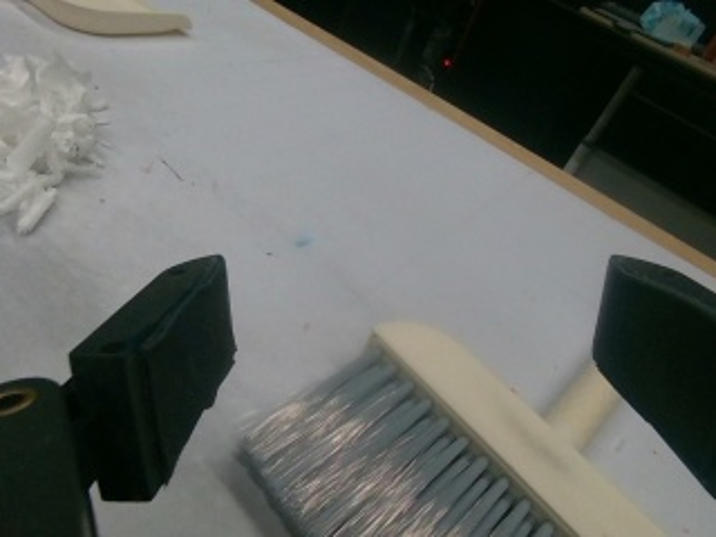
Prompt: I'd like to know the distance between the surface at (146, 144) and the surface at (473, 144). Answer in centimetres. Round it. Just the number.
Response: 28

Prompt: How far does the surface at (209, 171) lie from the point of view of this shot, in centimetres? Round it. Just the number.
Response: 29

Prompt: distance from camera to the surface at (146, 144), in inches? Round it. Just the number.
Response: 11

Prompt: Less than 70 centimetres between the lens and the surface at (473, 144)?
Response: Yes

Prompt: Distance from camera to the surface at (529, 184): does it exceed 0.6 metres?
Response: No

